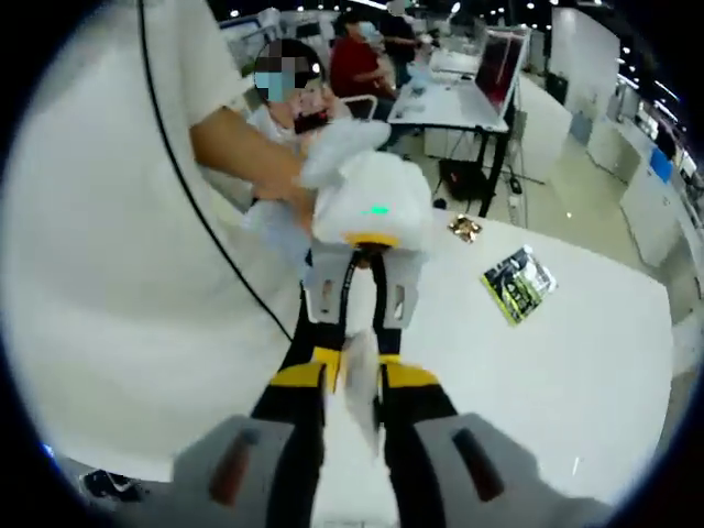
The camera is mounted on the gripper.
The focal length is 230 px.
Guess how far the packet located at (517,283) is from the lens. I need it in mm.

358

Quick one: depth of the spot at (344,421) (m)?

0.291

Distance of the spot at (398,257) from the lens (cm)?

16.9

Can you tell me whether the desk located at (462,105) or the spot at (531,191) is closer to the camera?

desk located at (462,105)

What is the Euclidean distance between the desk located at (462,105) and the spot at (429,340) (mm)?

536

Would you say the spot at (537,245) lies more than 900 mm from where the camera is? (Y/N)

N

